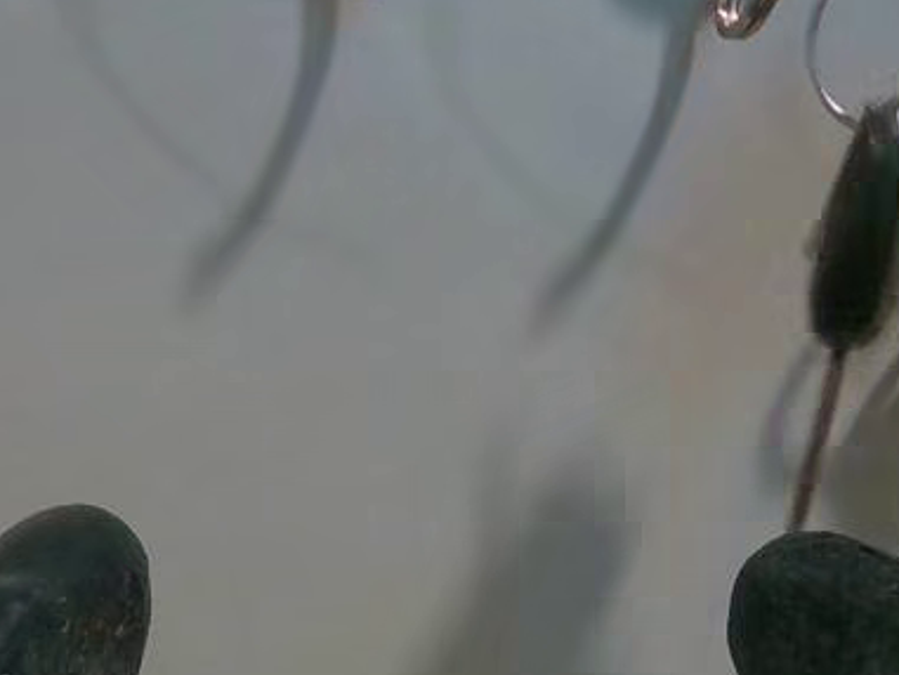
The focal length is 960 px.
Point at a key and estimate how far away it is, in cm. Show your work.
Pixel: (869, 223)
Edges: (809, 304), (882, 323)
Size in the image = √((882 − 809)² + (323 − 304)²) = 75 px
Physical size ≈ 1.1 cm
Distance from the camera = focal length × physical size / size in the image = 960 × 1.1 / 75 = 14.1 cm
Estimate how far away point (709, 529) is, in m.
0.191
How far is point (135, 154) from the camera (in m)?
0.158
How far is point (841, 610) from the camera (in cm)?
8.4
